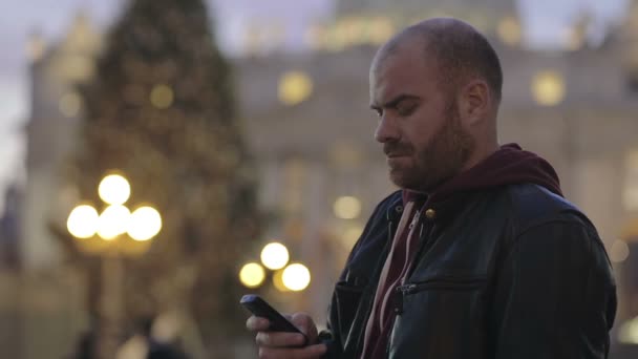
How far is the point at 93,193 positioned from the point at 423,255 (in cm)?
2995

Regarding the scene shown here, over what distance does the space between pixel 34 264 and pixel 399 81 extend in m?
75.8

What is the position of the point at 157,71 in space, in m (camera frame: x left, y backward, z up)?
(3.33, -35.75, 2.22)

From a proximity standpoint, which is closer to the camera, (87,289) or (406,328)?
(406,328)

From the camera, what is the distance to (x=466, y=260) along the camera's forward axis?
3.69m

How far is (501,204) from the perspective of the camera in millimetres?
3756

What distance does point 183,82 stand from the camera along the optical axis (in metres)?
35.8

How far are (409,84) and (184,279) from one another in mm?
30373

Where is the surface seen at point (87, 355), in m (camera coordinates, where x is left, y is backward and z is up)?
(1.94, -14.52, -1.48)

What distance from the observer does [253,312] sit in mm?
4094

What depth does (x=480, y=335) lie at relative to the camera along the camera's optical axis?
12.0ft

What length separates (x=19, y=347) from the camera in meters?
30.9

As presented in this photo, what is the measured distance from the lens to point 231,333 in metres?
36.9

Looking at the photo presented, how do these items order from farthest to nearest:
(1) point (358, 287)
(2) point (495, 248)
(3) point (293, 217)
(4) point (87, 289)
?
(3) point (293, 217), (4) point (87, 289), (1) point (358, 287), (2) point (495, 248)

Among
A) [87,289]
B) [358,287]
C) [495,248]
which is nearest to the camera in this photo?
[495,248]

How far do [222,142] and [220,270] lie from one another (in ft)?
9.06

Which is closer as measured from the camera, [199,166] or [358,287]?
[358,287]

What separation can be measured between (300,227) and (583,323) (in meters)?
63.3

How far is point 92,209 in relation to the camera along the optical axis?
59.6ft

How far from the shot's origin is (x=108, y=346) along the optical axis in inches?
819

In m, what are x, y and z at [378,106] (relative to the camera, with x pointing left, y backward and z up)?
(-0.14, -3.97, 0.17)

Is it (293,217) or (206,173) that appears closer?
(206,173)

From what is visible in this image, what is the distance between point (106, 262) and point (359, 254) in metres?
17.6
